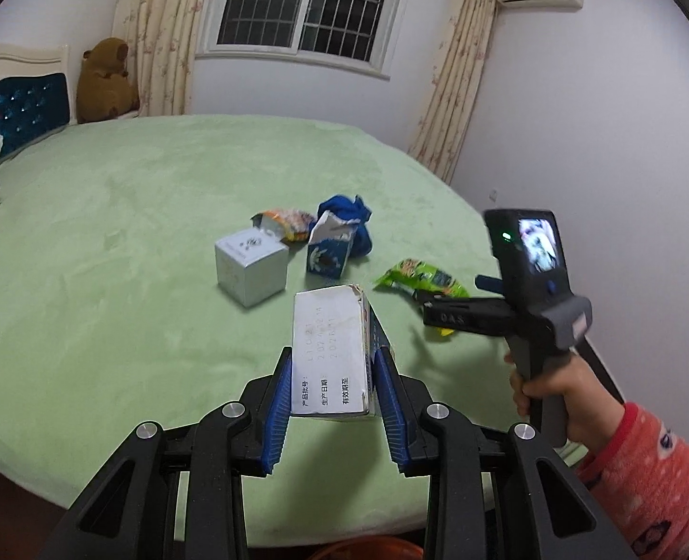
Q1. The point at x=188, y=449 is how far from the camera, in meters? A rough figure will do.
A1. approx. 0.06 meters

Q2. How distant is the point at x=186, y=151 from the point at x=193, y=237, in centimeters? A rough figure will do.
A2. approx. 53 centimeters

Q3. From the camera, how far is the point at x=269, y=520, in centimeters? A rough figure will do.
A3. approx. 16 centimeters

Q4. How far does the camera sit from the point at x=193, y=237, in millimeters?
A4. approx. 395 millimeters

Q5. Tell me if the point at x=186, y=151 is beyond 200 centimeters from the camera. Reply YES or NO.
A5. NO

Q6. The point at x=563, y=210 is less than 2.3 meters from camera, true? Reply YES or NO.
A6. YES

